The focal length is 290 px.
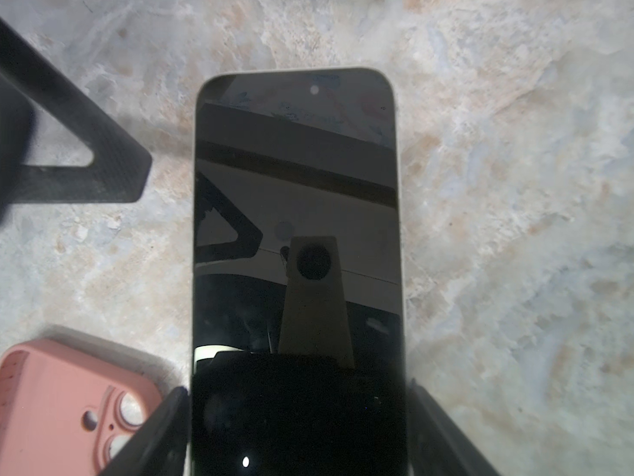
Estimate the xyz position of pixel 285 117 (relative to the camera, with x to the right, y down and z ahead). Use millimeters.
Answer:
(-11, -39, 101)

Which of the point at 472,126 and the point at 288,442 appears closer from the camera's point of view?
the point at 288,442

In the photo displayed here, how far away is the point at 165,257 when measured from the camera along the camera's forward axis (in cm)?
12.2

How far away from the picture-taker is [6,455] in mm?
119

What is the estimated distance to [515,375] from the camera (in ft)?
0.365

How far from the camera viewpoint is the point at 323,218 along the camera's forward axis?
0.098 m

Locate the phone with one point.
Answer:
(296, 247)

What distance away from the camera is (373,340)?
0.312 feet

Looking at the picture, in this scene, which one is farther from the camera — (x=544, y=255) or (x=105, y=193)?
(x=544, y=255)

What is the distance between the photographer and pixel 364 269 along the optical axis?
9.7cm

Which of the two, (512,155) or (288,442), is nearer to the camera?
(288,442)

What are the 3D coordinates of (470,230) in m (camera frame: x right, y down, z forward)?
(0.058, -0.002, 0.116)

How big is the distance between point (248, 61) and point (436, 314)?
0.126 m

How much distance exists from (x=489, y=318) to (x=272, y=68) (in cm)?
12.9

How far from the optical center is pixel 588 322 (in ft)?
0.366

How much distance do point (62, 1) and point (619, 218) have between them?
256mm

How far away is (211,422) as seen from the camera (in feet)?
0.294

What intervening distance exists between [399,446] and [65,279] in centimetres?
14.9
